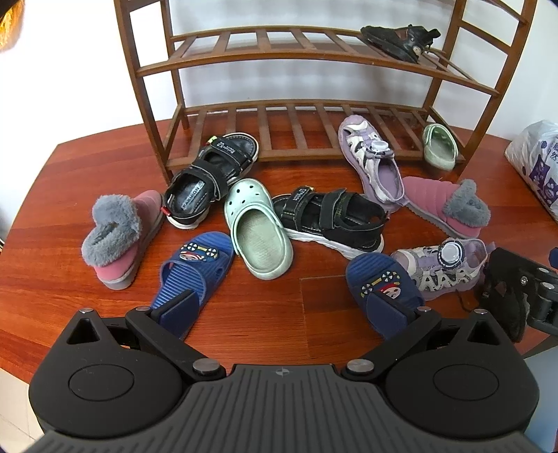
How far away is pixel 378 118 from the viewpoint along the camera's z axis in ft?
1.887

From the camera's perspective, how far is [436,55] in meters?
0.446

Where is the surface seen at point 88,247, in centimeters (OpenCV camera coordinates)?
(-27.1, 2.4, 28.7)

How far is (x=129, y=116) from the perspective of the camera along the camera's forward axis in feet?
1.963

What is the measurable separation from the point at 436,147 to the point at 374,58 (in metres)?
0.256

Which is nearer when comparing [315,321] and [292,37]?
[315,321]

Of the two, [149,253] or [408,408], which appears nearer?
[408,408]

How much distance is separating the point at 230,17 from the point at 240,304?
57.7 centimetres

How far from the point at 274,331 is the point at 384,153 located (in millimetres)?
311

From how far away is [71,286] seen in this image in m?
0.345

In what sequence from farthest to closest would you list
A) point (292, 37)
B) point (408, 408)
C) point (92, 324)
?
point (292, 37)
point (92, 324)
point (408, 408)

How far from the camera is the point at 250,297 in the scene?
1.203 ft

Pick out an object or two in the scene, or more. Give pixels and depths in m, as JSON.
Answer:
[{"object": "red-brown wooden table", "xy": [262, 313], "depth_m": 0.354}]

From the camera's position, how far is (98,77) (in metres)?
0.476

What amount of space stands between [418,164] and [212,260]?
0.509m

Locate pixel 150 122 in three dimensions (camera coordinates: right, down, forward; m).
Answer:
(-0.216, -0.173, 0.357)

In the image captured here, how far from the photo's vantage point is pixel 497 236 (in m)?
0.452

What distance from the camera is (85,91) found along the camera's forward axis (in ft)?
1.614
